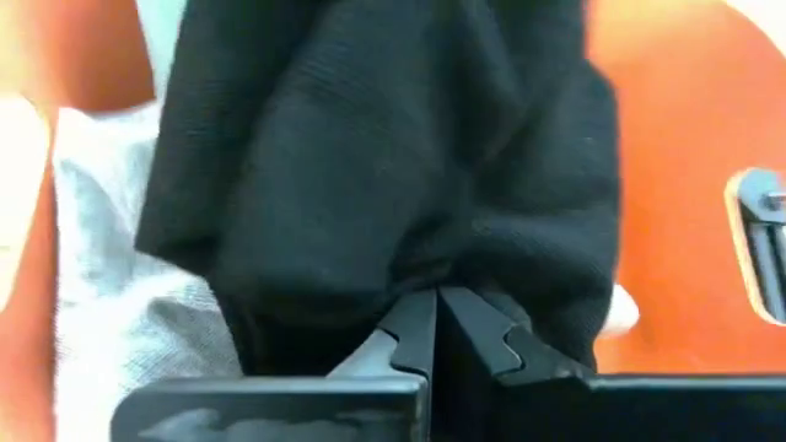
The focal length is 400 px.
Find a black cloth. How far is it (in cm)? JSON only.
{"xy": [386, 160], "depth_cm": 8.7}
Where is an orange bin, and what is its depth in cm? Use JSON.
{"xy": [694, 66], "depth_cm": 12.7}
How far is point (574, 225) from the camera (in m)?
0.103
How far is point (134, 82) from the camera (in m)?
0.107
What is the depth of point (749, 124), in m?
0.121
